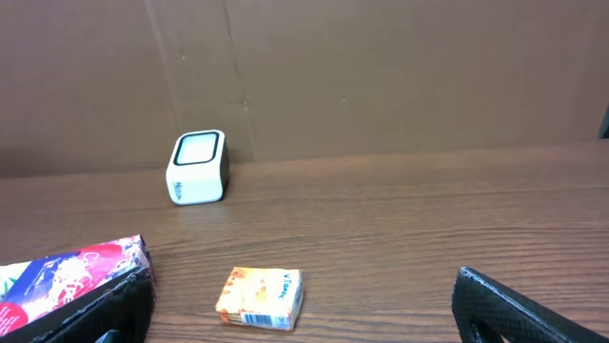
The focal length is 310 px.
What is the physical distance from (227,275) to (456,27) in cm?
53.0

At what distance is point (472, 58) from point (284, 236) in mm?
449

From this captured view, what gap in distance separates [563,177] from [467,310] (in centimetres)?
53.1

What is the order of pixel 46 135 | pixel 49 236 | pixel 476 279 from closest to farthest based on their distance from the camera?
pixel 476 279
pixel 49 236
pixel 46 135

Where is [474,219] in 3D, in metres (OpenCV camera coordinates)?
(0.228, 0.065, 0.405)

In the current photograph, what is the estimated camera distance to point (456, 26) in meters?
0.519

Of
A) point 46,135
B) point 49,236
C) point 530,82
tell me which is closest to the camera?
point 49,236

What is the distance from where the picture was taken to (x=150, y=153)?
2.214 feet

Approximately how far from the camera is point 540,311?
65mm

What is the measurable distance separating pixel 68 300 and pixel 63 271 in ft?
0.144

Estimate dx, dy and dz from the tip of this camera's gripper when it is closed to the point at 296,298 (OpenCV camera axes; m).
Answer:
(-0.005, 0.088, 0.200)

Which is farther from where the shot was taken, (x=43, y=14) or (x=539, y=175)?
(x=43, y=14)

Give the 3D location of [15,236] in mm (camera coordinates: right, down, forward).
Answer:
(-455, 106, 487)

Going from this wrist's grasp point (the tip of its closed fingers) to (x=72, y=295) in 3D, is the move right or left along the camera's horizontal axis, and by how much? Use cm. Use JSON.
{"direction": "left", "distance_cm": 20.5}

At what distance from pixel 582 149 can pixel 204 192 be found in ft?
2.220

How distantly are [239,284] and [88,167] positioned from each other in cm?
59.5

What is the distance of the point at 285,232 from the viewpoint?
424 millimetres

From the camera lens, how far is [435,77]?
0.558 m

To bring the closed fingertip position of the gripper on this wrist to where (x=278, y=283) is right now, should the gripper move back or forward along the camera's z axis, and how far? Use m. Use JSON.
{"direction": "forward", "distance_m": 0.208}

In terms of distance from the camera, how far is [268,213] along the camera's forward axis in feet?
1.537

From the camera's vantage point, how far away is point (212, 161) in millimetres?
507

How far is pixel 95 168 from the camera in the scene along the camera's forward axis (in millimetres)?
703

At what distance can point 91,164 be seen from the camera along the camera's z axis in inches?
27.52

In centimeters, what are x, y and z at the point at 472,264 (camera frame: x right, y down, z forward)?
(18.7, 10.3, 33.5)

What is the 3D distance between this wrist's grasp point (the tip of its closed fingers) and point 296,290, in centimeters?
21.6

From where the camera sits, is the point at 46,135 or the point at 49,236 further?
the point at 46,135

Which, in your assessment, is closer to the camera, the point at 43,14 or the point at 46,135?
the point at 43,14
